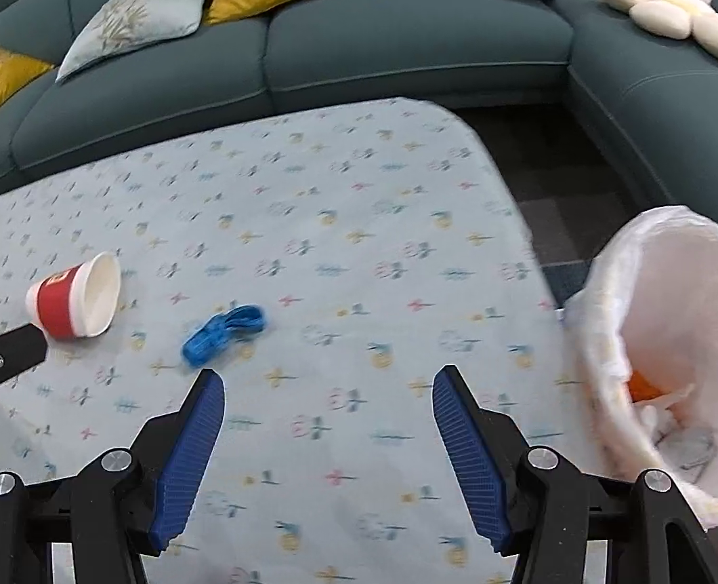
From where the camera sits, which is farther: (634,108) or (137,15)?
(137,15)

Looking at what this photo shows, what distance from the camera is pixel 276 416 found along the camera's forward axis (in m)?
0.27

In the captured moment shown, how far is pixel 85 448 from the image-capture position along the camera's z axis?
0.26 meters

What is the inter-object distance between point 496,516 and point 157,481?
67 mm

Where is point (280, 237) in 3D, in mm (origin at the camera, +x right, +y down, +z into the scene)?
(-68, -47, 360)

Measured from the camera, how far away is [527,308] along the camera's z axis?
0.30m

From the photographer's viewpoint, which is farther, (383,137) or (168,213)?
(383,137)

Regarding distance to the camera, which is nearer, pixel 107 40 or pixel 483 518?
pixel 483 518

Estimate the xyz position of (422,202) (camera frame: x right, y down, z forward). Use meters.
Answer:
(0.057, -0.079, 0.366)

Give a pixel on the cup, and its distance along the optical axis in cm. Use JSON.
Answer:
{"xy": [77, 299], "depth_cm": 29.0}

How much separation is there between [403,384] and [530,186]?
89.3cm

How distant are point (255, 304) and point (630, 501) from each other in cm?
29.2

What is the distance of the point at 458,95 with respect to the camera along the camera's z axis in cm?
88.6

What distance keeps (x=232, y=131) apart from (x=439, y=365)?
1.230 ft

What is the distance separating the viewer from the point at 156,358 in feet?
0.99

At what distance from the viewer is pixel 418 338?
293 mm

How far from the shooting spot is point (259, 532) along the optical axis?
22.3cm

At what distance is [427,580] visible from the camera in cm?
20.0

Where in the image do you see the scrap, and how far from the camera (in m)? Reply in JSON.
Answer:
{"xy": [223, 333], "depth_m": 0.294}
